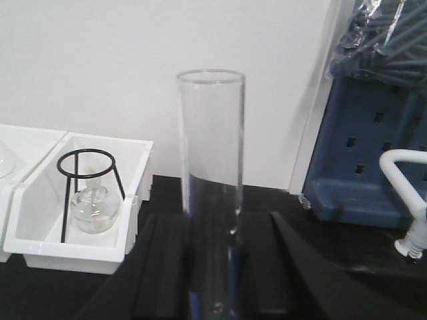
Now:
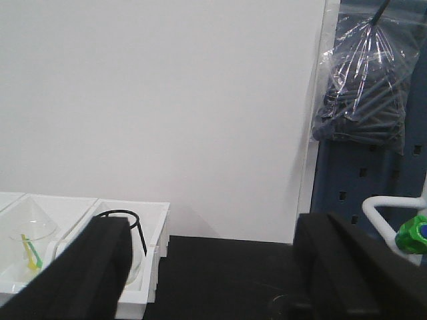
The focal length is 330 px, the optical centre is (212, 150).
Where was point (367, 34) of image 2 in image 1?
out of view
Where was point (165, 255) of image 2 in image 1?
[147, 198]
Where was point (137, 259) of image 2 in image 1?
[114, 205]
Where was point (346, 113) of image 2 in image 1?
[376, 44]
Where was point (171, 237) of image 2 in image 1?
[155, 177]
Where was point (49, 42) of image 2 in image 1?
out of view
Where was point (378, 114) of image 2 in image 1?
[414, 48]
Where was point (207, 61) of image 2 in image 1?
out of view
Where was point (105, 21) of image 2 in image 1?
out of view
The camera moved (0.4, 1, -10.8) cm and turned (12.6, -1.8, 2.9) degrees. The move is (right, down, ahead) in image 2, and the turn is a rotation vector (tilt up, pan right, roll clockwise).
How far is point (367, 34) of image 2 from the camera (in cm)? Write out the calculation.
Same point in image 1: out of view, so can't triangulate
Depth by eye ≈ 62.9 cm
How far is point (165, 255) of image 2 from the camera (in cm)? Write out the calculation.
Same point in image 1: (147, 198)
Lens distortion: small
Without the rotation = (147, 198) rotated by (-12.6, 1.8, -2.9) degrees = (159, 279)
Shift in y = 279 - 255 = 24 px
Pixels from centre = 279 - 150 = 129 px
Depth = (focal length · move down - pixels from centre · move ahead) / shift = (330 · 1 - 129 · (-10.8)) / 24 = (330 - (-1393.2)) / 24 = 1723.2 / 24 = 71.8 cm
